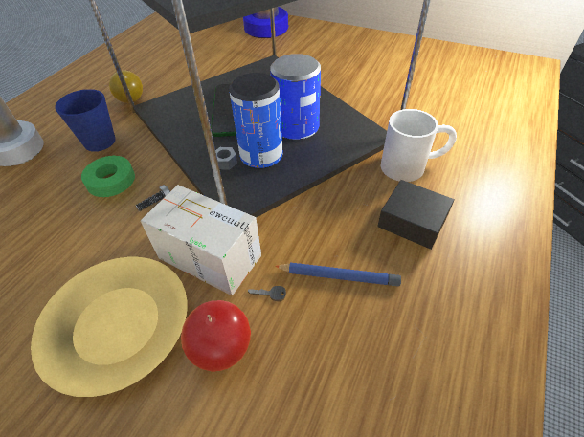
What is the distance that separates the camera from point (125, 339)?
1.380 feet

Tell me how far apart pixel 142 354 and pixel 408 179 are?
41.6cm

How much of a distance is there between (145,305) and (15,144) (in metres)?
0.368

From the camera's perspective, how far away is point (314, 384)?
389 mm

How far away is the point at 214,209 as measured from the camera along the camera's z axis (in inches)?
17.52

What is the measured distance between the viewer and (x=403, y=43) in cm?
85.9

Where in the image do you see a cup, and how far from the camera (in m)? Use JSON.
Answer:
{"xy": [88, 122], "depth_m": 0.592}

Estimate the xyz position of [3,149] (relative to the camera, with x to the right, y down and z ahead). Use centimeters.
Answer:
(-44.1, -10.5, 59.6)

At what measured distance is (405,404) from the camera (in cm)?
37.4

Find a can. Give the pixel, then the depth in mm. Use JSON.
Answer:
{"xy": [298, 95], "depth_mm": 562}

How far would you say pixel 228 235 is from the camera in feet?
1.377

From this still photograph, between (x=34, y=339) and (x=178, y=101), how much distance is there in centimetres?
45.9

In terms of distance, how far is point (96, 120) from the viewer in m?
0.597

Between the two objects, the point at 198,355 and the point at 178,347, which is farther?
the point at 178,347

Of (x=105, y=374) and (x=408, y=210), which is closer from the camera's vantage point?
(x=105, y=374)

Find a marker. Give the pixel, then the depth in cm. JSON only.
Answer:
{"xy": [342, 273], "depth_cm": 45.9}

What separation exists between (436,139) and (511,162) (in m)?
0.117

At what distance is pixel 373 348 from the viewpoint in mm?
411

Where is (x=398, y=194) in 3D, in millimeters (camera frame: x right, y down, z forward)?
(140, -31, 511)

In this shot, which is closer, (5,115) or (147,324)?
(147,324)

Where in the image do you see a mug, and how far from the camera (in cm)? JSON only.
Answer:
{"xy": [412, 149], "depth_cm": 52.9}
